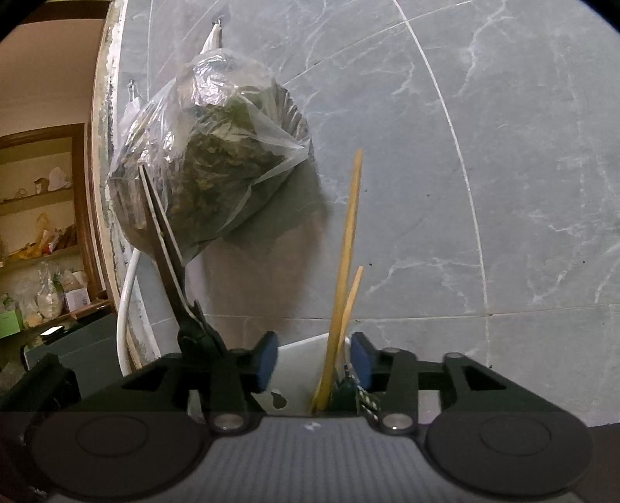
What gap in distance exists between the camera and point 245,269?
1.426 feet

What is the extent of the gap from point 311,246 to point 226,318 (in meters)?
0.25

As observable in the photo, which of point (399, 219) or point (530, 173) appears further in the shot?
point (399, 219)

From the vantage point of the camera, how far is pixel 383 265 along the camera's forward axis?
0.29 m

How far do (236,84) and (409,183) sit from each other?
19.0 cm

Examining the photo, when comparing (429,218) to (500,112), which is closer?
(500,112)

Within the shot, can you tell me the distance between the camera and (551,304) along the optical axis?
0.18 metres

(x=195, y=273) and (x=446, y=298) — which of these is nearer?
(x=446, y=298)

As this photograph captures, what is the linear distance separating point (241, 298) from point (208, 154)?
0.27 meters

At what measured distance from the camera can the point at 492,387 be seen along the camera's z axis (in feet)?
0.22

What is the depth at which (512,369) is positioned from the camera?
8.52 inches

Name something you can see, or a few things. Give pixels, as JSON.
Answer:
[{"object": "chopsticks", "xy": [343, 270]}]

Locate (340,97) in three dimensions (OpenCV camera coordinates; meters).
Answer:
(0.030, -0.180, 0.269)

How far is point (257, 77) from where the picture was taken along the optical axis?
24.5 centimetres

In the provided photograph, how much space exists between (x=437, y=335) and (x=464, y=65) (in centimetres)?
26.1

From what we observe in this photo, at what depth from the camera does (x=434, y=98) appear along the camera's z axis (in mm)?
211

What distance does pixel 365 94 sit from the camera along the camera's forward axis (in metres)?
0.25

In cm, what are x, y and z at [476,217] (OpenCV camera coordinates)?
(14.2, -4.3, 21.8)
